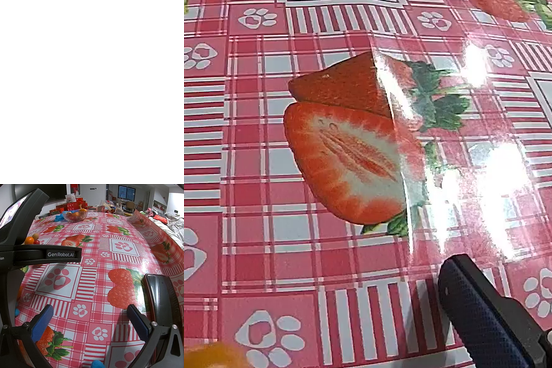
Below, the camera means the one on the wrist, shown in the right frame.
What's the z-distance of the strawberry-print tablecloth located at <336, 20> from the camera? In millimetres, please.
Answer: Around 184 millimetres
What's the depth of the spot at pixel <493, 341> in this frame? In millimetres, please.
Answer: Around 85 millimetres
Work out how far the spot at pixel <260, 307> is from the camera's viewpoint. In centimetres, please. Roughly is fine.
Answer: Around 11 centimetres
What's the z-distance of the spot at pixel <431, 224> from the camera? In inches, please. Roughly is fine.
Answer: Around 5 inches
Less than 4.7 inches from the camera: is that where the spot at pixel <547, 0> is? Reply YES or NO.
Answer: NO
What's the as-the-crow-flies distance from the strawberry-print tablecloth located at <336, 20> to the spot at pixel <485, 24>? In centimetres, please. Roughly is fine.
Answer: Around 9 centimetres
